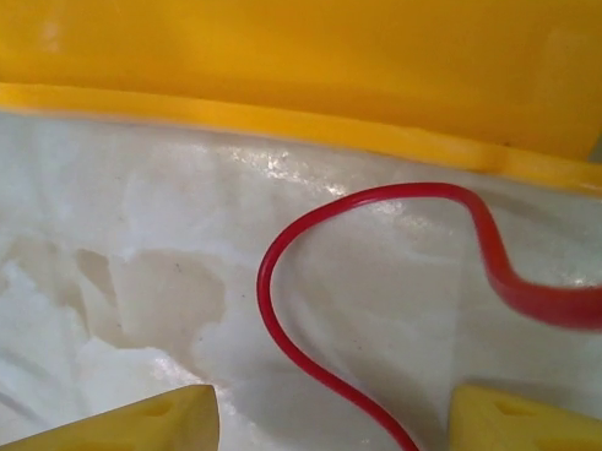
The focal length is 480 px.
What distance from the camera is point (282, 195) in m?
0.100

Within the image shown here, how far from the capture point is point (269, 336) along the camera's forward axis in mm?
103

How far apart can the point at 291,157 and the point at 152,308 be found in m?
0.047

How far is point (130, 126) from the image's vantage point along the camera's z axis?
110mm

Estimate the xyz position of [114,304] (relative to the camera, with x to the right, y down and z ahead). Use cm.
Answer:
(-4.3, 1.8, 11.5)

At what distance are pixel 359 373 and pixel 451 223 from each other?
0.116 ft

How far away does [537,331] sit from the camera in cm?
8.5

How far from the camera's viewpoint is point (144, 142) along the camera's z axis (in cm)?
10.9

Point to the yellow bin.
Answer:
(309,38)

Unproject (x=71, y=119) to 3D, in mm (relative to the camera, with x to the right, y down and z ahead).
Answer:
(-53, -25, 115)

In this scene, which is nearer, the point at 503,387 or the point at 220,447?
the point at 503,387

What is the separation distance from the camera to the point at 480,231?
3.43 inches

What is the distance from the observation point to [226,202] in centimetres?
10.4

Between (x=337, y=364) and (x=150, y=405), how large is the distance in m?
0.037

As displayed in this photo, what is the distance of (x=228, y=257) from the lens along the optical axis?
0.105 metres

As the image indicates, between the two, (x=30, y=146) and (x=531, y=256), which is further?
(x=30, y=146)

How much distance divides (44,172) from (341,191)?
0.073 meters
